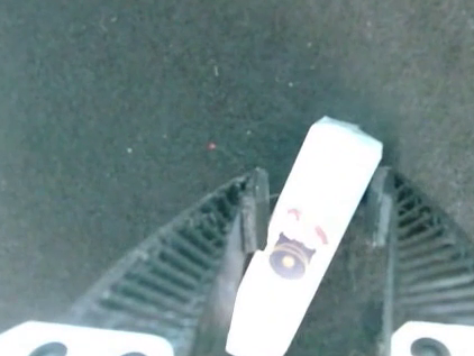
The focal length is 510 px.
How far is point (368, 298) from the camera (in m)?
0.133
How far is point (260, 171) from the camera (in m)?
0.132
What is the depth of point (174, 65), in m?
0.136
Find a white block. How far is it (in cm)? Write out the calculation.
Position in the image: (316, 228)
Endpoints: (268, 228), (331, 259)
Apparent size = sqrt((331 - 268)^2 + (259 - 228)^2) = 70 px
Real size ≈ 1.7 cm
Distance = focal length * real size / apparent size = 510 * 1.7 / 70 = 12.4 cm
